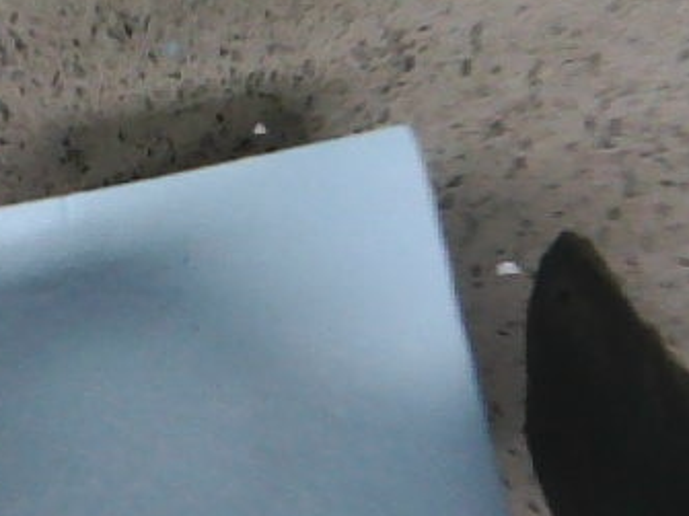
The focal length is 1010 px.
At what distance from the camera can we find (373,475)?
12.1 cm

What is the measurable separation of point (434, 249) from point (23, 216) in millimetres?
49

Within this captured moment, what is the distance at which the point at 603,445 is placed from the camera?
0.10 metres

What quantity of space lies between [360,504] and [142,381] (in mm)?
29

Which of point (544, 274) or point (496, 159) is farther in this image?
point (496, 159)

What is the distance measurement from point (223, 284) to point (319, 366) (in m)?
0.01

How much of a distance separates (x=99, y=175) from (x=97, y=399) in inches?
2.67

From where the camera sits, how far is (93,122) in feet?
0.57

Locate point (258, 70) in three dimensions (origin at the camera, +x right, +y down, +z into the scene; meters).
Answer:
(-0.015, -0.034, 0.179)

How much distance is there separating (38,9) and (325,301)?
0.09 m

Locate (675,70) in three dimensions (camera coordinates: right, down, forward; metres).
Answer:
(0.061, -0.035, 0.194)

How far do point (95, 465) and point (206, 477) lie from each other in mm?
13

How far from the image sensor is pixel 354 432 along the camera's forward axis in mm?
121

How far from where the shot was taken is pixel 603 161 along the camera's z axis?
191 mm

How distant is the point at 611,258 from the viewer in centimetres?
19.1

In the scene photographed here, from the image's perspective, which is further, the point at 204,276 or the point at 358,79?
the point at 358,79

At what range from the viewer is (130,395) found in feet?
0.38

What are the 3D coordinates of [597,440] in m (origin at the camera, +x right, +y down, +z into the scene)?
(0.024, 0.017, 0.103)

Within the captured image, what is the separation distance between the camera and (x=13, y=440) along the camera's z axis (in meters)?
0.11

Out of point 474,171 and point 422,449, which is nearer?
point 422,449

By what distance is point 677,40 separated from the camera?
194mm
